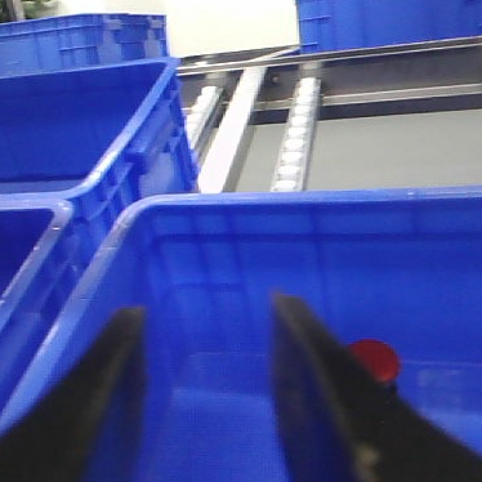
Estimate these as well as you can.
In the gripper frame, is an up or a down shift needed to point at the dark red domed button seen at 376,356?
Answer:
down
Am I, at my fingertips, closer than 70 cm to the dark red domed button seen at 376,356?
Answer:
yes
